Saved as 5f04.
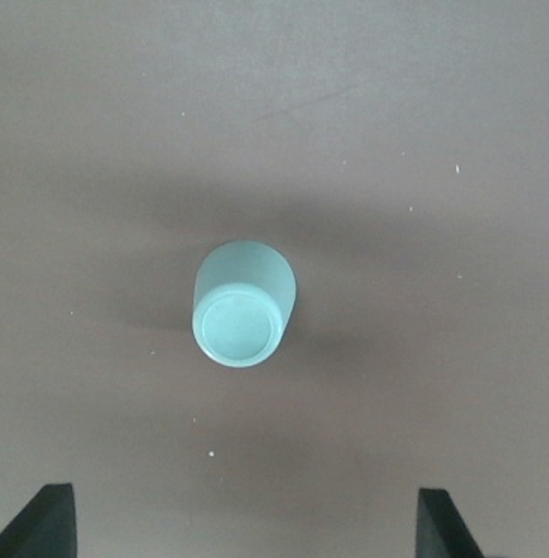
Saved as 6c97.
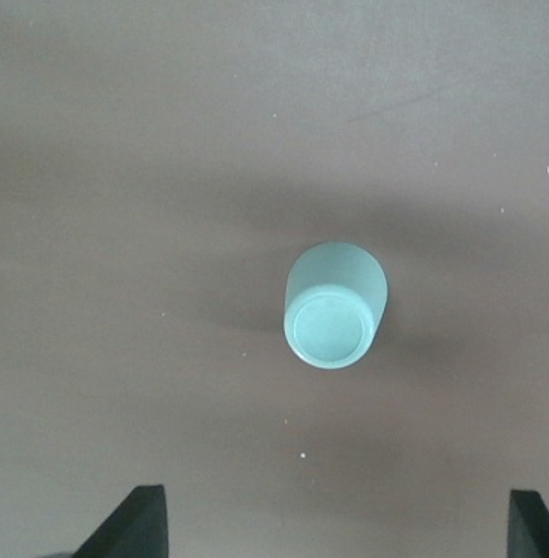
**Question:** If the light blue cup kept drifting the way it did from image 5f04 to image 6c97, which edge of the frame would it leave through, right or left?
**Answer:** right

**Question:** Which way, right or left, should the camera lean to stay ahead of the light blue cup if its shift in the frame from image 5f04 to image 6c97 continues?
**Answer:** right

